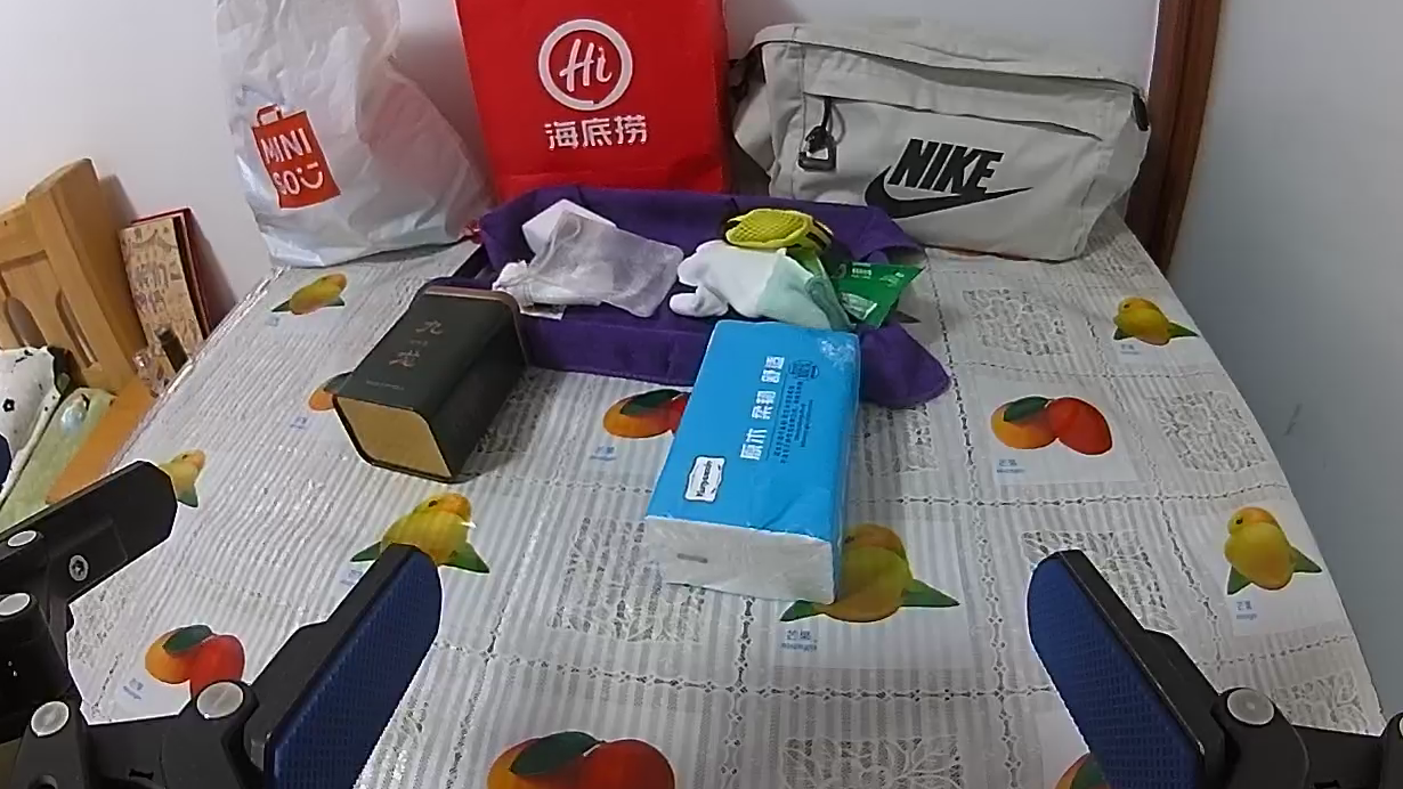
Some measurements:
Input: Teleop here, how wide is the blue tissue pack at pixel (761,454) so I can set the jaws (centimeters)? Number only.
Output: 9
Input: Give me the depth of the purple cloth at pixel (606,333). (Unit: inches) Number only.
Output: 18
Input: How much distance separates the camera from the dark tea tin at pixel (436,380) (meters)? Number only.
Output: 0.39
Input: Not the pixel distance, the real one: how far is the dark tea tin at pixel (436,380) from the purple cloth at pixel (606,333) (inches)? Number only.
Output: 5
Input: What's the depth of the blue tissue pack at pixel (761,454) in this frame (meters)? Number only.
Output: 0.34
